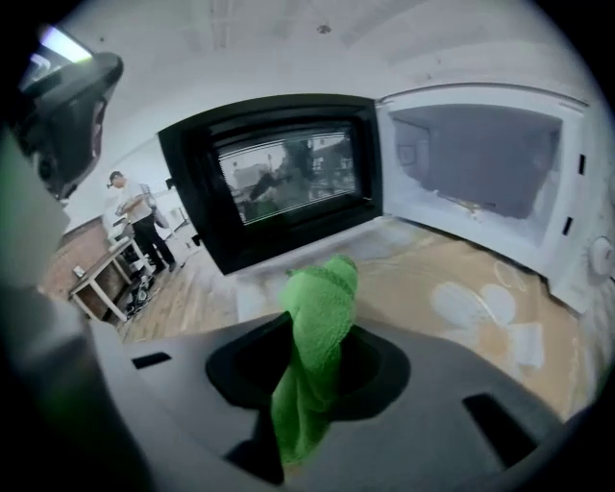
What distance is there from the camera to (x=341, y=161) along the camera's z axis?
0.231 m

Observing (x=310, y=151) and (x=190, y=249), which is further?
(x=190, y=249)

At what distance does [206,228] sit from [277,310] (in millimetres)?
147

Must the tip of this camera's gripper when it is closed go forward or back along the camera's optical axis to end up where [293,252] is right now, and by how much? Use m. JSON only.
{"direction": "forward", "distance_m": 0.150}

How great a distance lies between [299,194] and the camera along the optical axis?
0.227 meters

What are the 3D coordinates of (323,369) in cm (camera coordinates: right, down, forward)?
(0.9, 8.0, 7.2)

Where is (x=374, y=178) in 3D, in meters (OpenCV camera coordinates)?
(0.125, -0.121, 0.252)

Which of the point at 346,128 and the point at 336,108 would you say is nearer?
the point at 336,108

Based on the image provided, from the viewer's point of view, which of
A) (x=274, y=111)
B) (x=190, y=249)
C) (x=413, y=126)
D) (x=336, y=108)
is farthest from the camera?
(x=190, y=249)

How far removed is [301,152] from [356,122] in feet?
0.371

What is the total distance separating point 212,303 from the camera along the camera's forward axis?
108.0 cm

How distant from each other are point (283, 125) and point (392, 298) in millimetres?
260

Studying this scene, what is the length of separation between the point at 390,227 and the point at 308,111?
9.91 inches

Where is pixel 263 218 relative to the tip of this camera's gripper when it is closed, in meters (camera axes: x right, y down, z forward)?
(-0.065, -0.089, 0.112)

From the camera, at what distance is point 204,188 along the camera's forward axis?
160 millimetres

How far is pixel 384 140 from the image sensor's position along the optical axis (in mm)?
222

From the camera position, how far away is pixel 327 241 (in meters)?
0.265

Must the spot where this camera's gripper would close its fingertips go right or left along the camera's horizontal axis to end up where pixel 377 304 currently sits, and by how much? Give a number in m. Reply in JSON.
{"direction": "right", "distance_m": 0.082}

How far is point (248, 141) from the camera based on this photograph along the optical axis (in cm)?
16.2

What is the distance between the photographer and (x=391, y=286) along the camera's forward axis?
15.9 centimetres

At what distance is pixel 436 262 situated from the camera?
170mm

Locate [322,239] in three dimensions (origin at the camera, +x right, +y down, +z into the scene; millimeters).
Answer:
(24, -3, 266)

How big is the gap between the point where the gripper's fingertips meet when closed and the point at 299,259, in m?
0.133

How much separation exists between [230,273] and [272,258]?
0.076 meters

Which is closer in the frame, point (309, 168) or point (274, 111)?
point (274, 111)

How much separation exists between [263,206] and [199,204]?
9.2cm

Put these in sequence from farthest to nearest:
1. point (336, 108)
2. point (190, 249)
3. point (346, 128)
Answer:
point (190, 249), point (346, 128), point (336, 108)
